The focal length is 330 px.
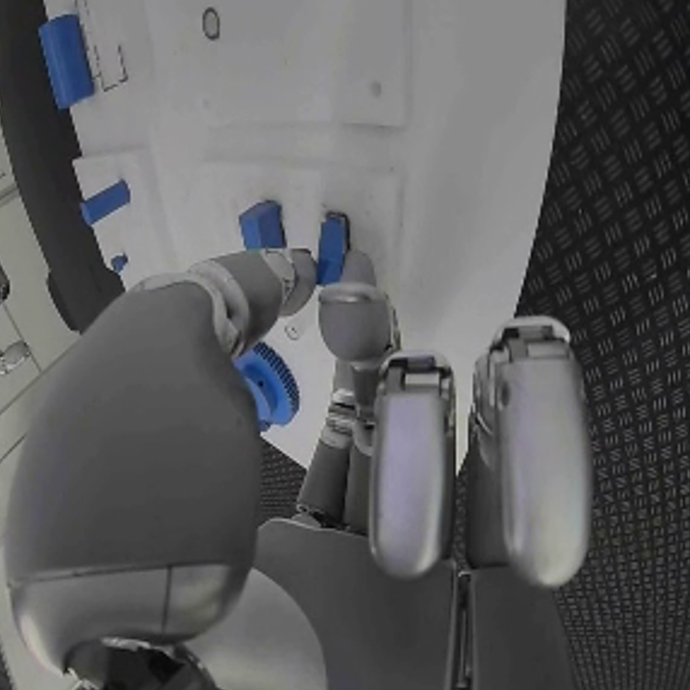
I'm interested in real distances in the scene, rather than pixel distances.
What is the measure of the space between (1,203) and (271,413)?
1643 mm

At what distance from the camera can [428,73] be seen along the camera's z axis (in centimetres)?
9.5

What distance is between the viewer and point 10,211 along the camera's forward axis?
920 mm

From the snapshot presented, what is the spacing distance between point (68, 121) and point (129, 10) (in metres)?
0.235

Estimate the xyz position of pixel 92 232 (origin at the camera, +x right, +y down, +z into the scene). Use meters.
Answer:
(-0.320, -0.119, 0.332)

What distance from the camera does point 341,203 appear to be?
0.130m

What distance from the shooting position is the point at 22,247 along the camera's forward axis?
1044 mm

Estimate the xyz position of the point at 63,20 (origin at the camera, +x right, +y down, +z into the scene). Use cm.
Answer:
(-19.9, -19.9, 13.8)

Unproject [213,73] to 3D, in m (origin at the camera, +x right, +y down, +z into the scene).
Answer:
(-0.058, -0.103, 0.126)

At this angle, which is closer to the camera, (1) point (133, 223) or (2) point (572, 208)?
(2) point (572, 208)

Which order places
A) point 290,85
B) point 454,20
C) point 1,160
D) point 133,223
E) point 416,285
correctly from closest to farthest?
point 454,20
point 290,85
point 416,285
point 133,223
point 1,160

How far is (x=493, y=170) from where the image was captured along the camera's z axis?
10.1 centimetres

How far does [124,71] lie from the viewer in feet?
0.438

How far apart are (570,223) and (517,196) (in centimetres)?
2.3

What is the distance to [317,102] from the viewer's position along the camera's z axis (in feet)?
0.369

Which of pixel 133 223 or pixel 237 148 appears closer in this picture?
pixel 237 148

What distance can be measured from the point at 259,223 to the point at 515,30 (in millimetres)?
113

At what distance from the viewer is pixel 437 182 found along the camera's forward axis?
4.44 inches

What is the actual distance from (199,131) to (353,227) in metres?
0.102

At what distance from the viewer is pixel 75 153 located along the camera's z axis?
27.1cm

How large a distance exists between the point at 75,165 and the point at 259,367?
25.8 cm

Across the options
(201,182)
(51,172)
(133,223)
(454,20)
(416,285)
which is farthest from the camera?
(51,172)

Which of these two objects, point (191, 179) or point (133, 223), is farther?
point (133, 223)
